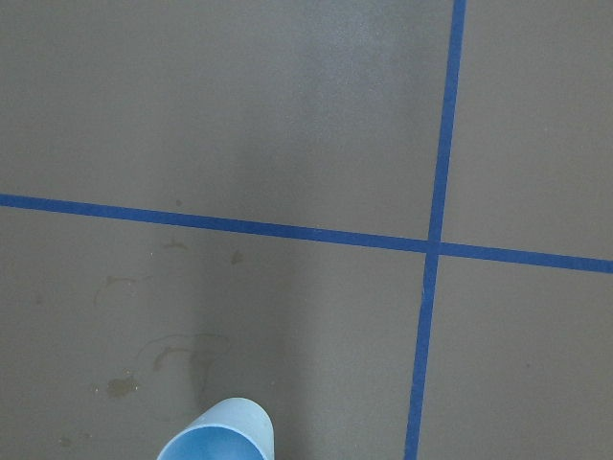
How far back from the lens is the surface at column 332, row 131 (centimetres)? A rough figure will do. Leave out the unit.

36

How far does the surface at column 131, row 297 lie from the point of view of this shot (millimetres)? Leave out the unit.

359

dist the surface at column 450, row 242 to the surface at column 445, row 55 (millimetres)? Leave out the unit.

151

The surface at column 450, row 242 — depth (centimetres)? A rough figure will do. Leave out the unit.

35

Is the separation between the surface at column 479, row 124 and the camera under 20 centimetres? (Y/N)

N

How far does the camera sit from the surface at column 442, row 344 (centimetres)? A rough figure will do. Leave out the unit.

35

